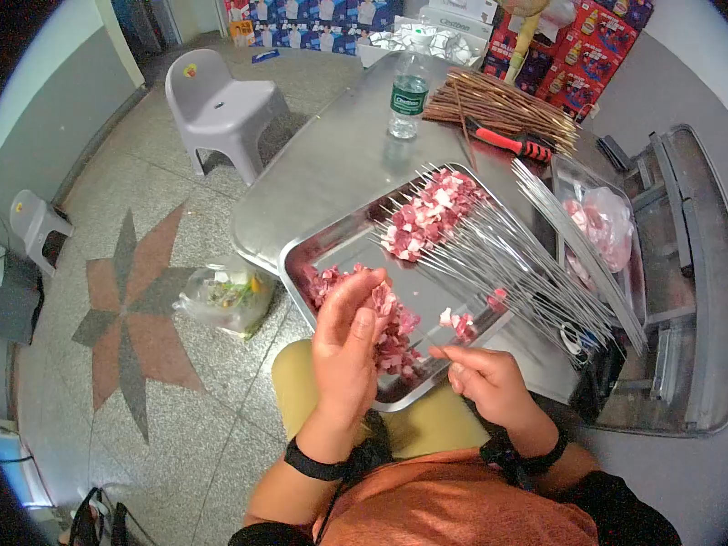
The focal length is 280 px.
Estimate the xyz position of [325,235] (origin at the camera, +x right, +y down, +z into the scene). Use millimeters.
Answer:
(-61, -58, 433)

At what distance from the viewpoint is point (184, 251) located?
983mm

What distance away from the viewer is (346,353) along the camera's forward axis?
22.2 centimetres

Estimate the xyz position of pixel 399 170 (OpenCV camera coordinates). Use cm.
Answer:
(7.4, -21.9, 56.5)

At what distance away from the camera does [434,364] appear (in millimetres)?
358

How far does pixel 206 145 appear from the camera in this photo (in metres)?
0.975

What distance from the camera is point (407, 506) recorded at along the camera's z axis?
208 mm

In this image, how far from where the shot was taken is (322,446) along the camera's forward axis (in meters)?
0.226

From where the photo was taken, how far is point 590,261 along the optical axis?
36.9 centimetres

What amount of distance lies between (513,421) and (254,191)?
1.737 ft

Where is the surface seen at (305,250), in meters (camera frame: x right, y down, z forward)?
(-0.089, -0.034, 0.422)

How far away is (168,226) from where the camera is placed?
103.7 cm

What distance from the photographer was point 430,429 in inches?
14.76
